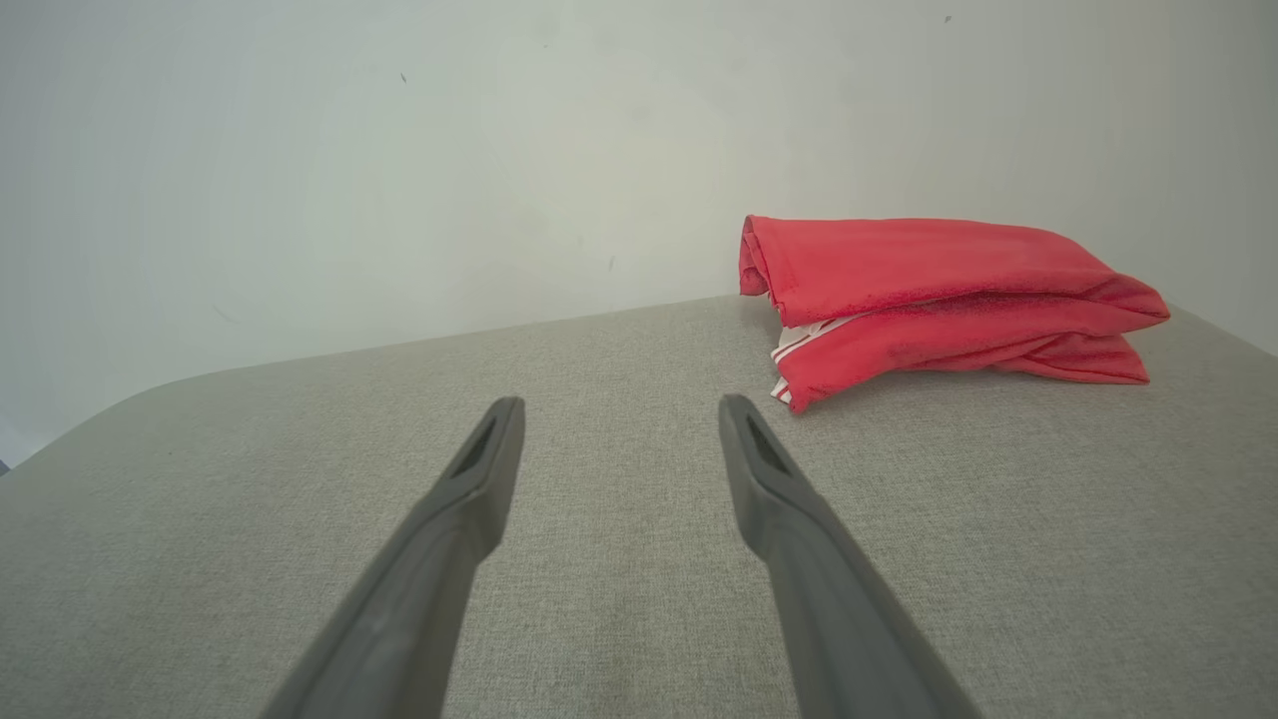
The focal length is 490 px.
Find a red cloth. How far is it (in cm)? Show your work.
Location: (969, 296)
Opposite edges: (781, 314), (1162, 321)
Span in pixels = √((1162 − 781)² + (321 − 314)²) = 381 px
True span ≈ 19.1 cm
Depth = focal length × true span ÷ span in pixels = 490 × 19.1 ÷ 381 = 24.6 cm
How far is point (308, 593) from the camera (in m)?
0.221
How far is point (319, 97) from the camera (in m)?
0.522
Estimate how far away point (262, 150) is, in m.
0.551
